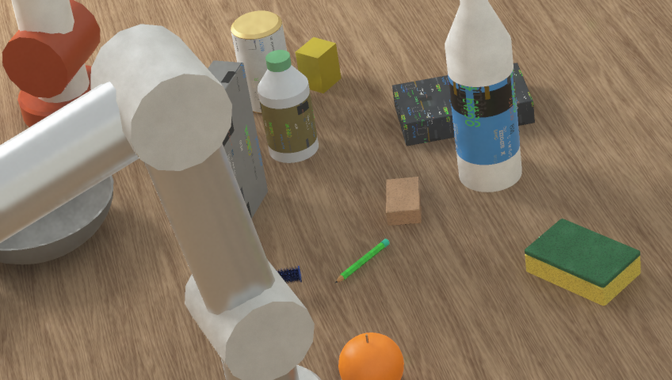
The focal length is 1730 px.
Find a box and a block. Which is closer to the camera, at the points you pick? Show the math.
Box: pixel (403, 201), depth ≈ 202.3 cm
Block: pixel (318, 64), depth ≈ 224.4 cm
Depths: 202.3 < 224.4
Closer to the camera: box
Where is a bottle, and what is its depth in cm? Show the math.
Position in the image: (287, 110)
Edges: (276, 51), (296, 161)
Apparent size = √((296 - 276)² + (161 - 51)²) = 112 px
Physical size ≈ 14.4 cm
Depth = focal length × physical size / apparent size = 1730 × 14.4 / 112 = 222.4 cm
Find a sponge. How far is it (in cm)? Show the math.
Position in the image: (582, 261)
Edges: (534, 241), (630, 282)
Apparent size = √((630 - 534)² + (282 - 241)²) = 104 px
Physical size ≈ 11.4 cm
Depth = focal length × physical size / apparent size = 1730 × 11.4 / 104 = 189.6 cm
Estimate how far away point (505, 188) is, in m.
2.051
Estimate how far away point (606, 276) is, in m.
1.849
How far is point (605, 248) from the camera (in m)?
1.886
